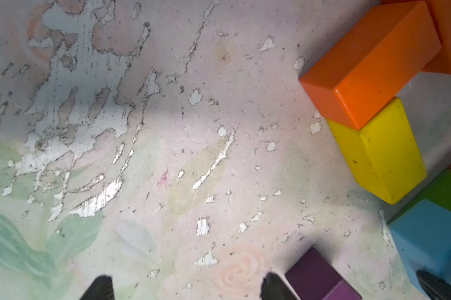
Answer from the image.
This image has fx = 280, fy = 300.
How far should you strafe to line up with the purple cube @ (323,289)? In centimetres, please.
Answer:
Maybe 8.4 cm to the right.
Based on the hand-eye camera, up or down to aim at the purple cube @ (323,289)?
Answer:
Looks like down.
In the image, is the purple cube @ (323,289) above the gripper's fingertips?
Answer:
No.
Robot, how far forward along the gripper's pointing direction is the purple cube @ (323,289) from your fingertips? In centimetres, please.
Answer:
4.7 cm forward.
